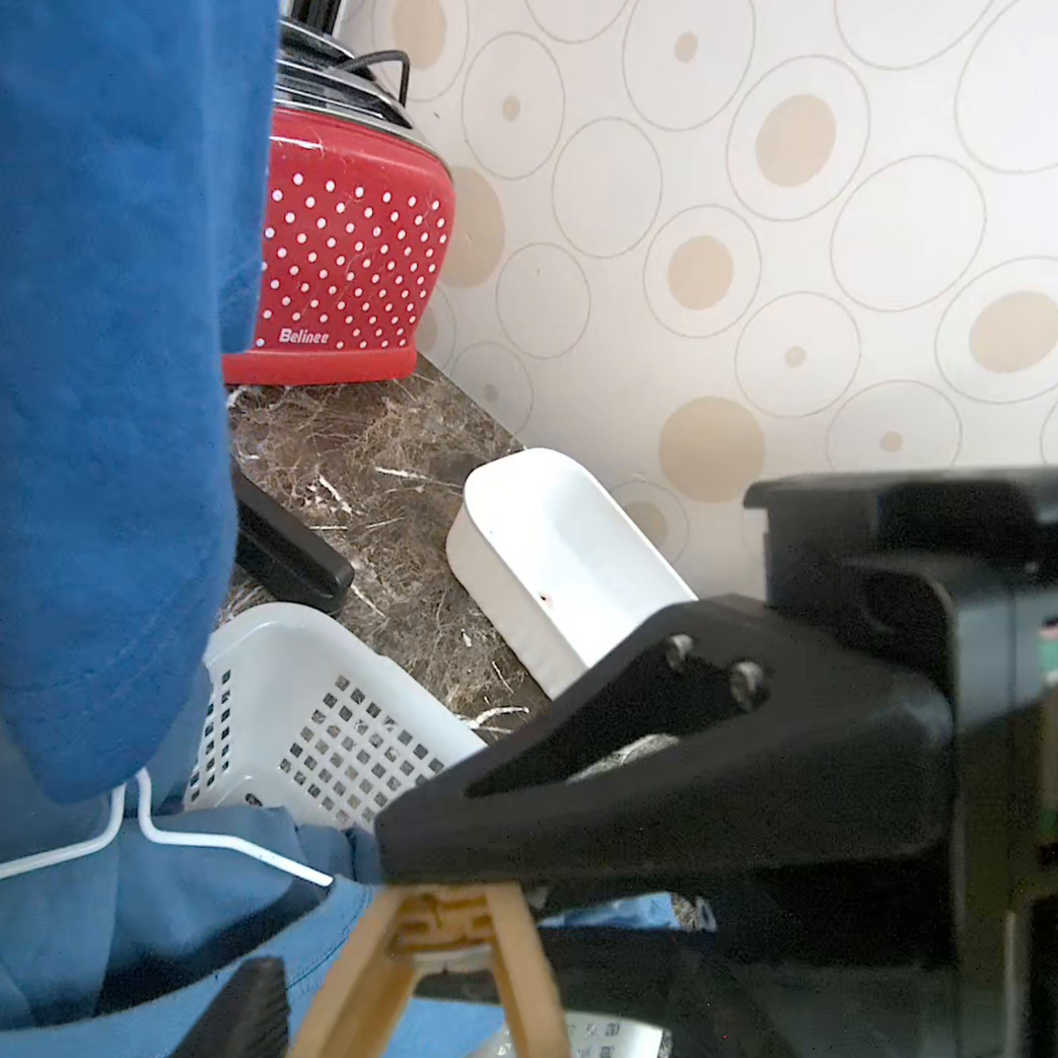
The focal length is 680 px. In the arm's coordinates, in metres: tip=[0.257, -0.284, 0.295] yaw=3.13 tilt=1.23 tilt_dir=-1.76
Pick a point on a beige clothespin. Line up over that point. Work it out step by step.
Beige clothespin: pixel (422, 931)
Spot straight below the gripper: (449, 1009)
Offset right in the picture ~ -0.005 m
Offset up in the picture ~ 0.009 m
Picture right, in the arm's axes = (cos(yaw), sin(yaw)) = (cos(3.13), sin(3.13)) = (-1.000, 0.012)
Picture up, in the arm's axes = (-sin(yaw), cos(yaw)) = (-0.012, -1.000)
Move = offset right * picture right + offset up * picture up = -0.005 * (-1.000, 0.012) + 0.009 * (-0.012, -1.000) = (0.005, -0.009) m
New position = tip + move = (0.257, -0.284) + (0.005, -0.009) = (0.262, -0.293) m
Distance to move = sqrt(0.005**2 + (-0.009)**2) = 0.010 m
Lined up before the move (within 0.02 m)? 0.010 < 0.02, so yes
